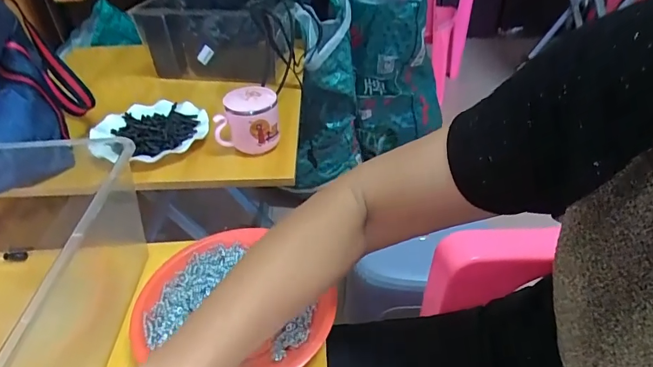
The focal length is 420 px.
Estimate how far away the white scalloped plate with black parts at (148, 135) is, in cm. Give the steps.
Opposite edges: (88, 137), (208, 118)
Actual size ~ 20.6 cm
Size in the image = sqrt((208 - 88)**2 + (137 - 118)**2) = 121 px
Depth = focal length * actual size / size in the image = 420 * 20.6 / 121 = 71.5 cm
